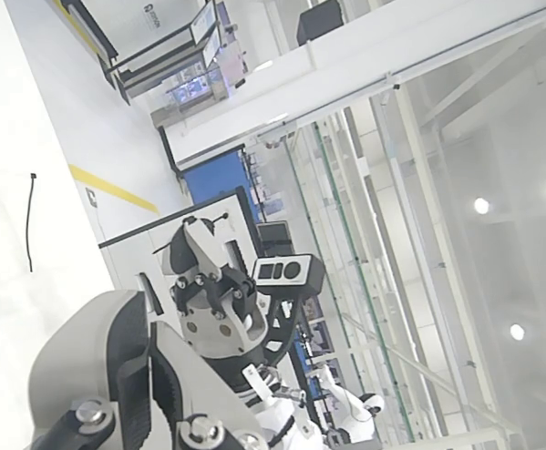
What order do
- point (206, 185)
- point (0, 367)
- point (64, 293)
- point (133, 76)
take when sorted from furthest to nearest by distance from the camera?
point (206, 185)
point (133, 76)
point (64, 293)
point (0, 367)

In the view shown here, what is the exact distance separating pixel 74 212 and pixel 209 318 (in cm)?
29.0

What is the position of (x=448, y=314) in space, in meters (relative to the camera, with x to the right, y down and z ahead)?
(1.797, 0.997, 4.974)

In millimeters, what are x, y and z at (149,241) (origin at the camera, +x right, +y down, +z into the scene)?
(-327, 37, 1100)

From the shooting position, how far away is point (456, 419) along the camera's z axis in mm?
5000

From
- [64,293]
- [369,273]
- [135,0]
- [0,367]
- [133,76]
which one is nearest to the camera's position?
[0,367]

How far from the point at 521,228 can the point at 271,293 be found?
14.179 ft

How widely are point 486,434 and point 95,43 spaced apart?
5177mm

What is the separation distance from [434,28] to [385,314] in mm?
2765

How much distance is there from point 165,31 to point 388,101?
8.006 ft

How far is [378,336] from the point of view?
5.068 m

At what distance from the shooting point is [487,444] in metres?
4.690

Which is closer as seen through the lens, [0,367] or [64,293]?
[0,367]

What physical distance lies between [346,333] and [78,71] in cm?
392.3

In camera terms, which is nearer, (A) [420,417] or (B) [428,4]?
(B) [428,4]

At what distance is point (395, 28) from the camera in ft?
12.539

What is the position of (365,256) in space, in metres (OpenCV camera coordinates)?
(0.989, 0.390, 5.135)

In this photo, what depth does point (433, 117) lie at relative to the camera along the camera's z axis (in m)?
5.009

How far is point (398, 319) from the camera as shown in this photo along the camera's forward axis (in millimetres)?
5124

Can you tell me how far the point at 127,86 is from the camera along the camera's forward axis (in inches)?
144.57

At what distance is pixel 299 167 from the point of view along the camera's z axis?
5172 mm

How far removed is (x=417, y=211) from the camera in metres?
5.041

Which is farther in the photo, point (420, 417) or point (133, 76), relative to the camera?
point (420, 417)
